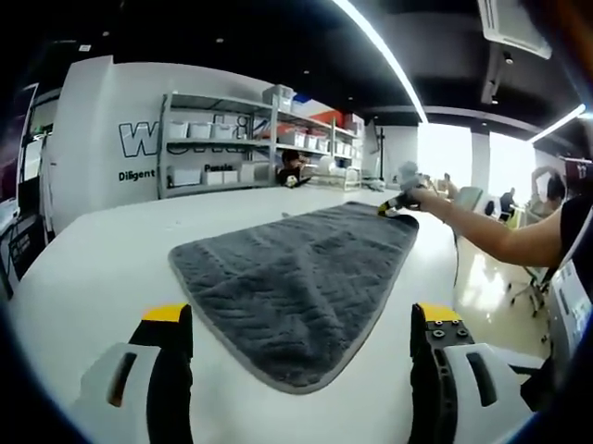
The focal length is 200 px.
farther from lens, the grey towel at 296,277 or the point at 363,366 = The grey towel at 296,277
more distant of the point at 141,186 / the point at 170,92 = The point at 141,186
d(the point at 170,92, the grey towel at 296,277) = 232.6 cm
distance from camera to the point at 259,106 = 244.5 cm
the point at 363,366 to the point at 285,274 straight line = 15.8 cm
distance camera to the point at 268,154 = 330.9 cm
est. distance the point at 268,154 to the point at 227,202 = 275.0 cm
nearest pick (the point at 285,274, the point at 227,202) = The point at 285,274
